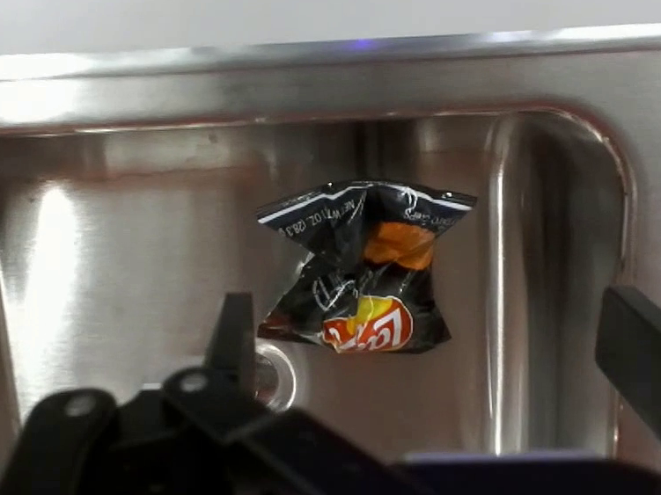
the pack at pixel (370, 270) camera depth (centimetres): 40
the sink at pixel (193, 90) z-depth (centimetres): 29
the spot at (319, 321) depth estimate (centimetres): 41
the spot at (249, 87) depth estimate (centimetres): 29
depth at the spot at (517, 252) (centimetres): 41
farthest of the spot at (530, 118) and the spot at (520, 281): spot at (520, 281)
